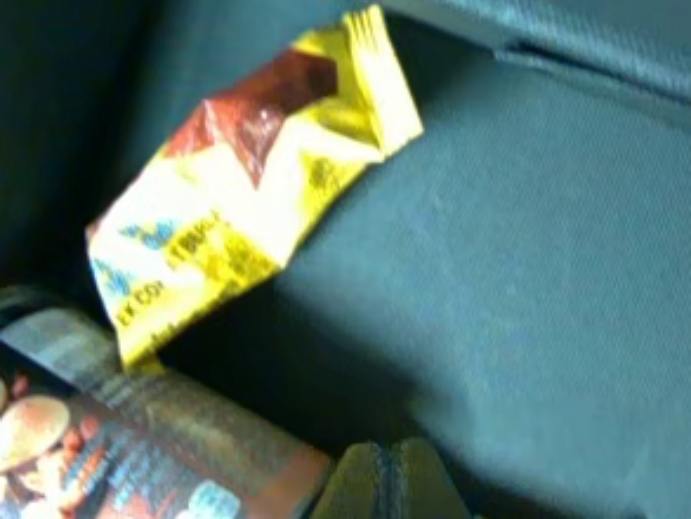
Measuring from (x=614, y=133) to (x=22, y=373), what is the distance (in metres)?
0.154

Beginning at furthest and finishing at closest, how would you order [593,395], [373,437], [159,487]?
[373,437] > [593,395] > [159,487]

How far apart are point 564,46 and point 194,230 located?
11.3 cm

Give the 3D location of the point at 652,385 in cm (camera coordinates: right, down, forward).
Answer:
(7.6, 3.1, 18.7)

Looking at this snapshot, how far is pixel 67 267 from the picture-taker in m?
0.234

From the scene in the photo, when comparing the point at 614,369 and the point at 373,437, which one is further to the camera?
the point at 373,437

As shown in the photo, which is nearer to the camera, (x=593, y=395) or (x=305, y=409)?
(x=593, y=395)

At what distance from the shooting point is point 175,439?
7.15 inches

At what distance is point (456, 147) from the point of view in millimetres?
196

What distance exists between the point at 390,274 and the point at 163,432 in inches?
2.77

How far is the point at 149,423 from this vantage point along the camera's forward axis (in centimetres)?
18.4

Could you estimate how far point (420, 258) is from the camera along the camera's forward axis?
8.03 inches

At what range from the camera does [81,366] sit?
7.65 inches

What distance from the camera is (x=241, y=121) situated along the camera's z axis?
18.2cm

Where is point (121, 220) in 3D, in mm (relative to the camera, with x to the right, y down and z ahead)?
(-56, -10, 196)

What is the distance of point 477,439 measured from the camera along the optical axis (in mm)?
206

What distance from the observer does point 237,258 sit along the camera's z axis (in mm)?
198

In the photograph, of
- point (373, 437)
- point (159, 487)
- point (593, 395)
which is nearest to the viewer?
point (159, 487)

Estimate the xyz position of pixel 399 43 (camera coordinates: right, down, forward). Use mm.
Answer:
(14, -57, 197)

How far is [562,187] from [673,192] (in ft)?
0.085

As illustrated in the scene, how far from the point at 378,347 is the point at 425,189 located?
0.150 feet

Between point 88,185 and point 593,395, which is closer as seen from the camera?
point 593,395

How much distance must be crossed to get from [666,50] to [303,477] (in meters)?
0.125
